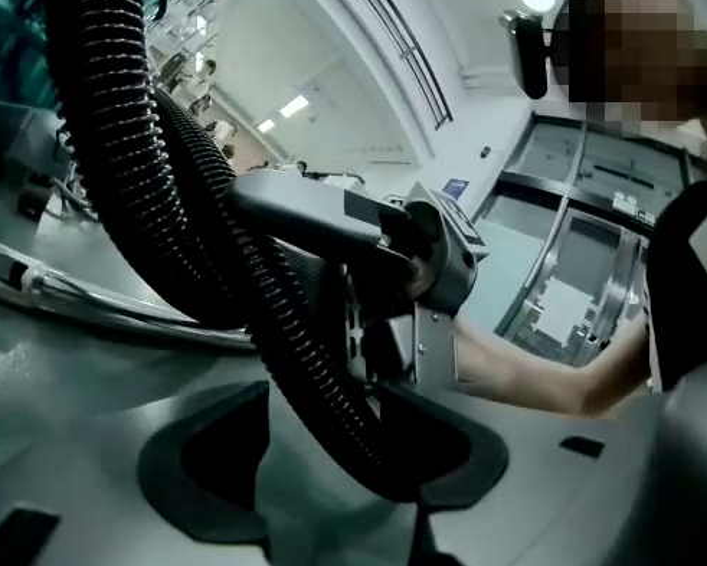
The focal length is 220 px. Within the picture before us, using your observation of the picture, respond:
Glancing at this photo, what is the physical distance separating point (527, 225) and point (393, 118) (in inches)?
86.25

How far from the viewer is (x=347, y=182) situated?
10.606 ft

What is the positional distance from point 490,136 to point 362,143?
7.485 ft

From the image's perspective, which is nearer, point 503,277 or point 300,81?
point 503,277

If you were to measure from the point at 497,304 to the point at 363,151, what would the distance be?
3.718 m

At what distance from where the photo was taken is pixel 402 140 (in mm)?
2830

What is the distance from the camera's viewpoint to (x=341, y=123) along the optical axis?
3.511 meters

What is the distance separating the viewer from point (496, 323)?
1.999 metres

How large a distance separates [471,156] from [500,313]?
2160mm

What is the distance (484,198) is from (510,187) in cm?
44.5

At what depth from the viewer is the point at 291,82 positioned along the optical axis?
2.964m

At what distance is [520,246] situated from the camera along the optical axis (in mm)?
2155

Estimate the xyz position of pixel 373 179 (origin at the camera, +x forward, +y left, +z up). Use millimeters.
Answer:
(3678, -386, 1857)

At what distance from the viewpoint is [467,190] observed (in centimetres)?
246.1

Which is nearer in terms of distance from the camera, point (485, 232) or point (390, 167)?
point (485, 232)

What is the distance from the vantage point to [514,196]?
248.1 centimetres

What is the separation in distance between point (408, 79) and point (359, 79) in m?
0.645

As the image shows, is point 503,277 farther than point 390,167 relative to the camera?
No

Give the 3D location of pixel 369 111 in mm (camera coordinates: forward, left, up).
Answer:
(2821, -299, 2628)

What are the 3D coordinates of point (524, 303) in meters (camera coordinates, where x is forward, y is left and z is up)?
(1.893, -1.701, -0.208)

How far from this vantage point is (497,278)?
2182 mm
